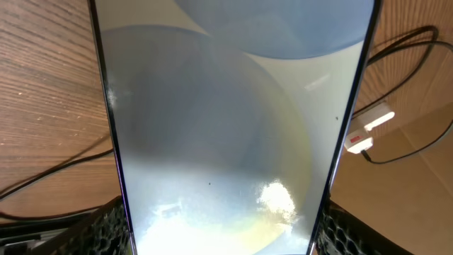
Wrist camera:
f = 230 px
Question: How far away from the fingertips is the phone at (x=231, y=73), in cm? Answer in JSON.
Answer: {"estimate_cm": 5.6}

